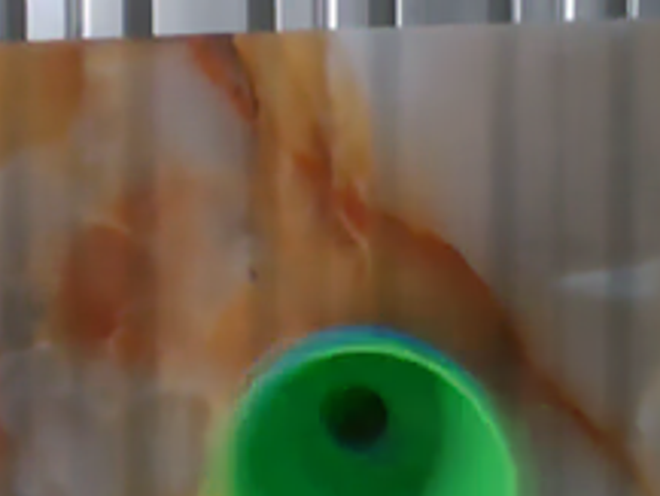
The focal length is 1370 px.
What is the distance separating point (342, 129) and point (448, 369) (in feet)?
0.29

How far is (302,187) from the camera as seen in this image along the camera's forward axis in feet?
1.46

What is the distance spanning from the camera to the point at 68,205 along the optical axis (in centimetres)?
44.0

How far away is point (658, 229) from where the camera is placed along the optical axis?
0.46 metres

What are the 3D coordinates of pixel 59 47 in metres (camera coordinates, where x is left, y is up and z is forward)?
(0.086, 0.064, 0.436)

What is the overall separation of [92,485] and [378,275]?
114 millimetres

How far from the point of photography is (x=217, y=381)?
0.45 m

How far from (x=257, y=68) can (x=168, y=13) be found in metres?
0.03

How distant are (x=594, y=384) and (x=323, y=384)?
0.298 ft

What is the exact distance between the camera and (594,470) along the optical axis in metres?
0.46

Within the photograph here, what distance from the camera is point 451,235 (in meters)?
0.45

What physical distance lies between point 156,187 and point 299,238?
1.93 inches

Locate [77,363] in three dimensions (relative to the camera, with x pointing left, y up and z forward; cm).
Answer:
(8.1, -3.7, 44.4)

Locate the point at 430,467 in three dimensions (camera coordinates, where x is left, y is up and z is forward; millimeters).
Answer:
(-33, -71, 448)

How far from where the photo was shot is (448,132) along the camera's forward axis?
449 mm

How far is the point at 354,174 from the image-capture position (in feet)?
1.47

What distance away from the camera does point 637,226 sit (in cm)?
45.6

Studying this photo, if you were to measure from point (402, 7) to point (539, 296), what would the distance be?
106 millimetres
